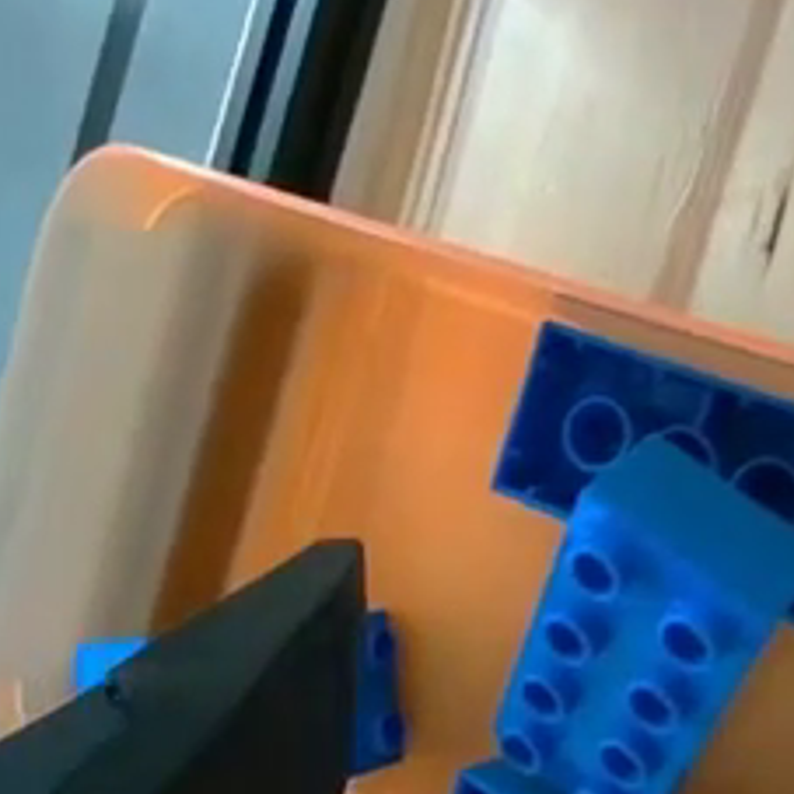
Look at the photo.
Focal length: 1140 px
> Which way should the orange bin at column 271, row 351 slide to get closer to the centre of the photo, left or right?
right
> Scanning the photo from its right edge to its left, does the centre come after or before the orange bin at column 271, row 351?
before
